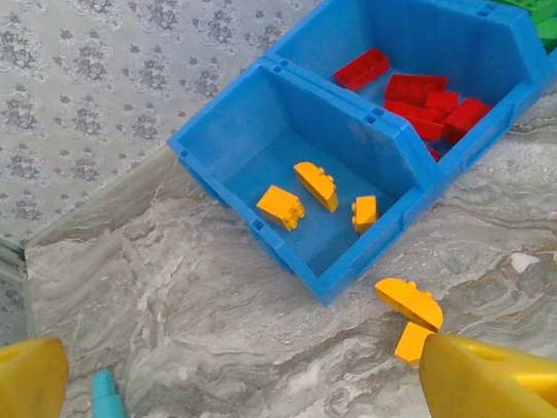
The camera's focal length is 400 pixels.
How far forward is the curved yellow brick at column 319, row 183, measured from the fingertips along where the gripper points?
34.8 cm
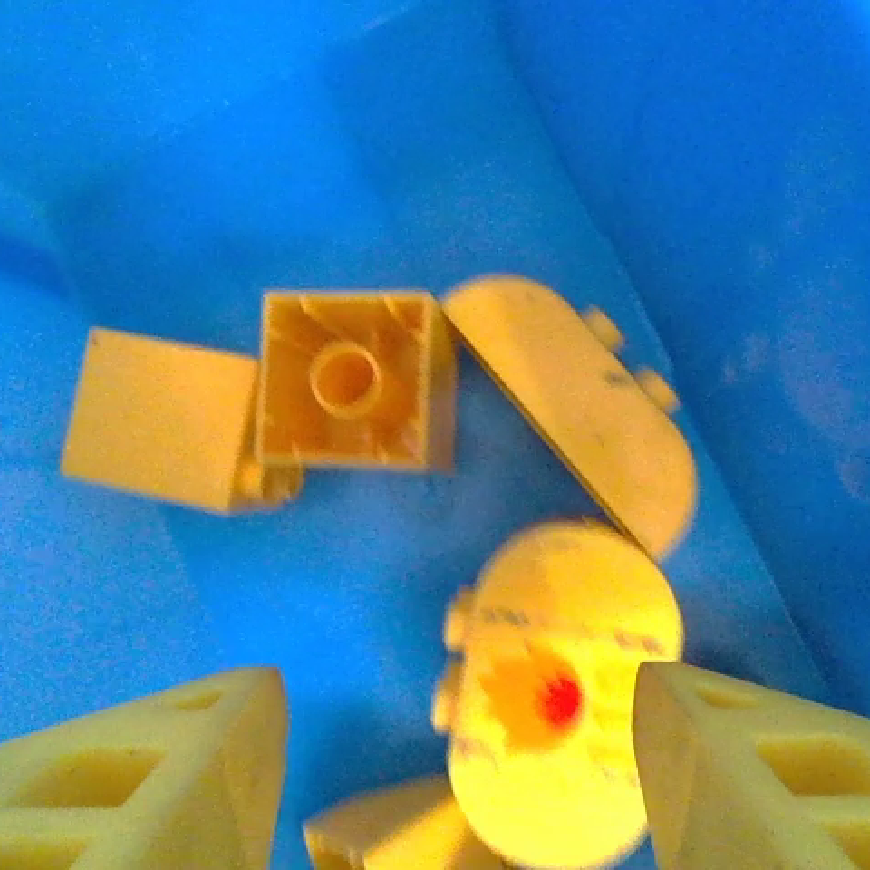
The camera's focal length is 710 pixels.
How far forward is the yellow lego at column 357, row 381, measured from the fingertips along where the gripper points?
6.4 cm
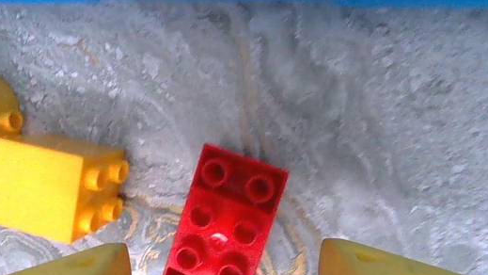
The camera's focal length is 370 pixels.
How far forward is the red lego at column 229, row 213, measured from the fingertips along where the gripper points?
3.3 cm
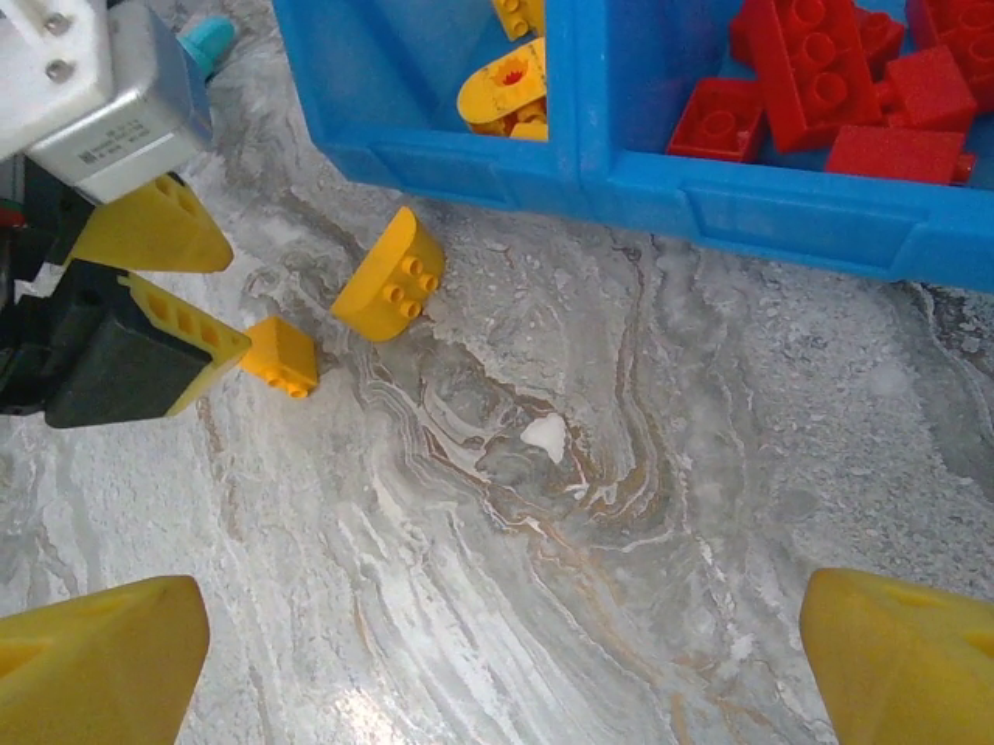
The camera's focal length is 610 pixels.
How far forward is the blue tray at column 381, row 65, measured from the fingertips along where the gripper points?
28.3 cm
